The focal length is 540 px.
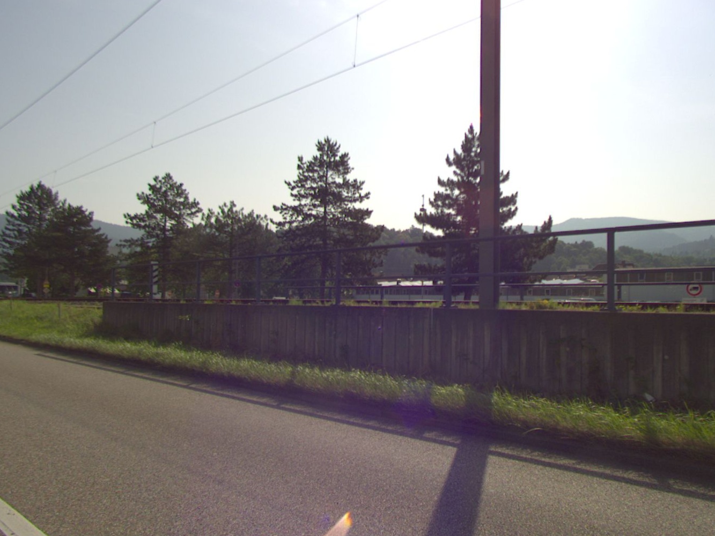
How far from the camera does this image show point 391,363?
8.37m

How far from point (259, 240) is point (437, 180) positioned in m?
18.7

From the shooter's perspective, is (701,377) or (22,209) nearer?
(701,377)

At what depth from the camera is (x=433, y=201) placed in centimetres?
2997

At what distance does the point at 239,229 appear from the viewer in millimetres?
44030

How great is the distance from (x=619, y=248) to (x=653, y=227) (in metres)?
0.52

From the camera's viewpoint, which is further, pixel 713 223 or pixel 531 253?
pixel 531 253

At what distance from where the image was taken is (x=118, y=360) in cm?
1154

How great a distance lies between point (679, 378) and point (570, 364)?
1187 millimetres

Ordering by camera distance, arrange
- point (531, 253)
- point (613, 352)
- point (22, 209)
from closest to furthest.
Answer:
point (613, 352), point (531, 253), point (22, 209)

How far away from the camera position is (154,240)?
50396 mm

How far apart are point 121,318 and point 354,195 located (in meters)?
24.6

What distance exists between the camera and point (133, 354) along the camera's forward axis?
11159 mm

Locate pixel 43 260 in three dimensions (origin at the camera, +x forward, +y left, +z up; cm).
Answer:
(6618, 3754, 84)

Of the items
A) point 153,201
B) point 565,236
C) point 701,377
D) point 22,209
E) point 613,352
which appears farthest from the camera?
point 22,209

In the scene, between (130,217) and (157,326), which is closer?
(157,326)

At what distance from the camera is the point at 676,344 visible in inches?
224

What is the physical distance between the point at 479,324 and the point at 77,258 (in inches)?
2751

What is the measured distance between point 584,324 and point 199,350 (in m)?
8.23

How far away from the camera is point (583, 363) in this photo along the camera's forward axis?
248 inches

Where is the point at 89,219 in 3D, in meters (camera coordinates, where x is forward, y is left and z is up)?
(68.96, 33.39, 5.87)

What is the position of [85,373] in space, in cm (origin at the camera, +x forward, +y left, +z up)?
(1048, 520, -198)

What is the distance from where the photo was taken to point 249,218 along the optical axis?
1756 inches
